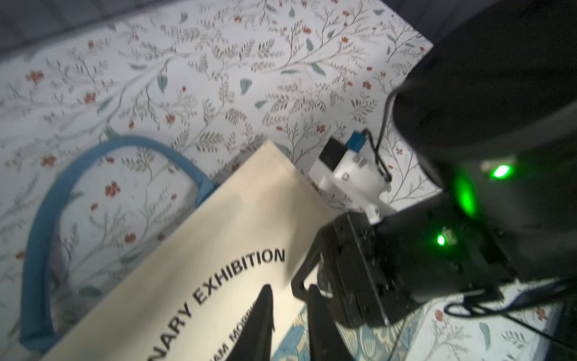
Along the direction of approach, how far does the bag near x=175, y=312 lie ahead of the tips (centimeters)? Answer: 5.8 centimeters in the pointing direction.
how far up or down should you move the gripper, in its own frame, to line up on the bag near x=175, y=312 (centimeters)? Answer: It's 10.7 centimeters down.
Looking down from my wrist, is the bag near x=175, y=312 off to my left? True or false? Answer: True.
